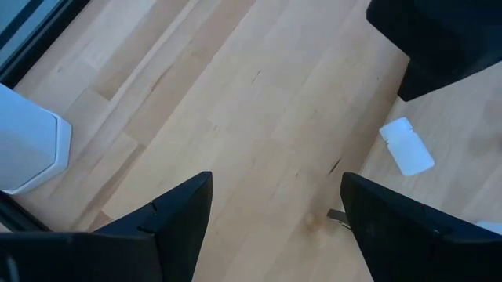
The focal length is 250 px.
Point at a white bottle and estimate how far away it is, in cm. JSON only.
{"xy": [410, 153], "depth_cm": 27.7}
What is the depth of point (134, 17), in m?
0.413
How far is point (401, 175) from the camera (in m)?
0.298
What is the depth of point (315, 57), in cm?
38.4
